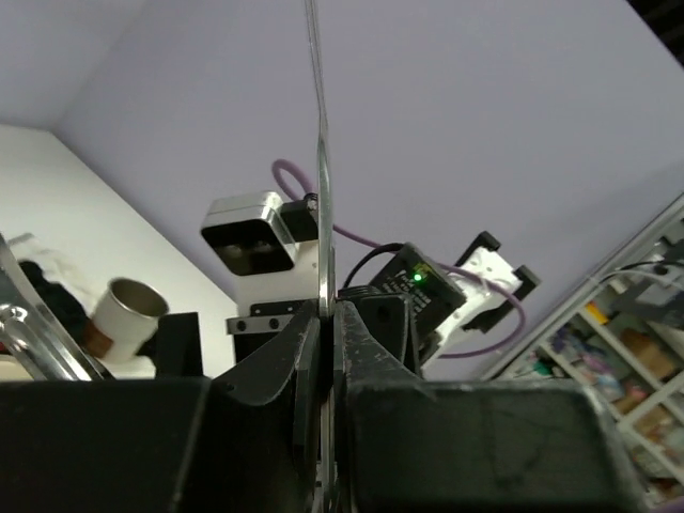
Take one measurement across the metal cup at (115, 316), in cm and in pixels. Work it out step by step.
True size ≈ 7.0 cm
Edge pixels: (96, 306), (150, 337)
Size in pixels = √((150 − 96)² + (337 − 306)²) = 62 px
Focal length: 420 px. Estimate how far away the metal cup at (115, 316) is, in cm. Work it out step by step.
Distance = focal length × true size ÷ size in pixels = 420 × 7.0 ÷ 62 = 47.4 cm
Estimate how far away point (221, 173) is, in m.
0.866
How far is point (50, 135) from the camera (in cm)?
85.4
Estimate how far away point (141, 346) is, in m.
0.550
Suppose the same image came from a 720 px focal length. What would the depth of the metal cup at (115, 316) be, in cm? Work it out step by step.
Distance = focal length × true size ÷ size in pixels = 720 × 7.0 ÷ 62 = 81.3 cm
